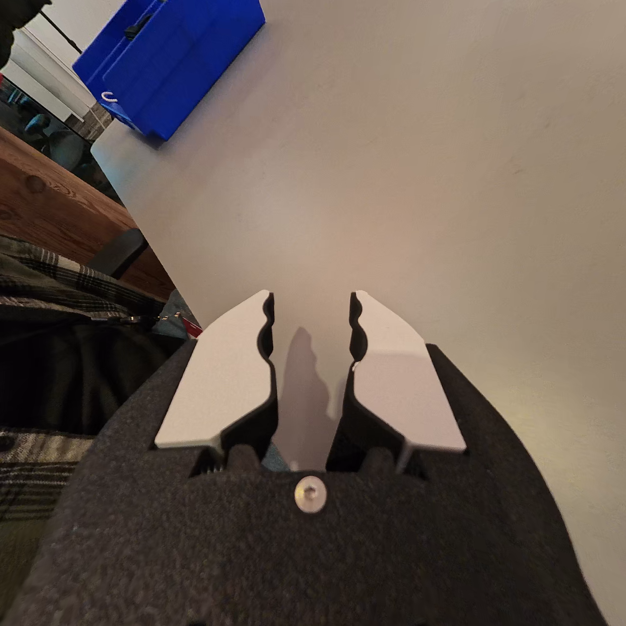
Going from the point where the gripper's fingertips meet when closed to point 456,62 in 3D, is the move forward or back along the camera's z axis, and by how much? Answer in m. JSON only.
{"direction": "forward", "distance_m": 0.105}

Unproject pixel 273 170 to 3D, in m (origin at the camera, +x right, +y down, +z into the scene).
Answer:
(-0.047, -0.166, 0.306)

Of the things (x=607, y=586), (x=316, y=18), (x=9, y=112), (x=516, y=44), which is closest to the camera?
(x=607, y=586)

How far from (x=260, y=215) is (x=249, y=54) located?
35.1 centimetres

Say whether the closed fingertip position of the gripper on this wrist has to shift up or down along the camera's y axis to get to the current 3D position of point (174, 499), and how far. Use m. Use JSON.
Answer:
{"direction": "down", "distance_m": 0.044}

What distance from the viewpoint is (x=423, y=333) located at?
181 mm

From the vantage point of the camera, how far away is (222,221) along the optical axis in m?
0.312

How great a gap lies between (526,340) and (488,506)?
0.142 metres

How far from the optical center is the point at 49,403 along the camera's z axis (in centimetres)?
25.4

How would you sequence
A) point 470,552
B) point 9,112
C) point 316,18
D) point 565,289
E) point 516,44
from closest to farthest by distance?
point 470,552, point 565,289, point 516,44, point 316,18, point 9,112

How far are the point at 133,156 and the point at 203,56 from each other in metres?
0.205

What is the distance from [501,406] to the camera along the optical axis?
0.150 m

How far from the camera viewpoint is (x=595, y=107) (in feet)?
0.606

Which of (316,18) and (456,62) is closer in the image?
(456,62)

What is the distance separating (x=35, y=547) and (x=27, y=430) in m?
0.089

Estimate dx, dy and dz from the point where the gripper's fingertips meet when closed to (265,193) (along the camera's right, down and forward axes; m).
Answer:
(-0.054, -0.126, 0.154)

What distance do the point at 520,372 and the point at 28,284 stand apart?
1.640 ft

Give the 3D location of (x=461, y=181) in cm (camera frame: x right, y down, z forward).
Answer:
(11.7, -10.4, 20.7)

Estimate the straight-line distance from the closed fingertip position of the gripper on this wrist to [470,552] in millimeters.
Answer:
115

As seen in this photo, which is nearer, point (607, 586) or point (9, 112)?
point (607, 586)

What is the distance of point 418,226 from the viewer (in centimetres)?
20.9

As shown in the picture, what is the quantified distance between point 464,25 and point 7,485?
56.0 centimetres

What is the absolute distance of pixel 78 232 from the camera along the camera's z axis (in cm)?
68.4

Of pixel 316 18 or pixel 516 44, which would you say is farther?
pixel 316 18

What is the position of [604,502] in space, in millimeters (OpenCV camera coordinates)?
(137, 89, 123)

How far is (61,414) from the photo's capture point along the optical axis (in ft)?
0.834

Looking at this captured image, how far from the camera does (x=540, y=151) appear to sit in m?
0.190
